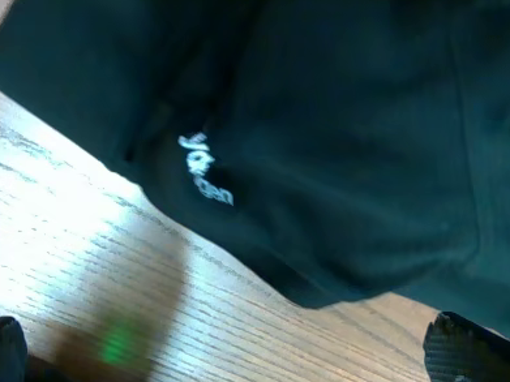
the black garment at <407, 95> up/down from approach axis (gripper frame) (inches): up by 1.0
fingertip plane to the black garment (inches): 4.8
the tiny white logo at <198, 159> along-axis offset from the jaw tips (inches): 4.4
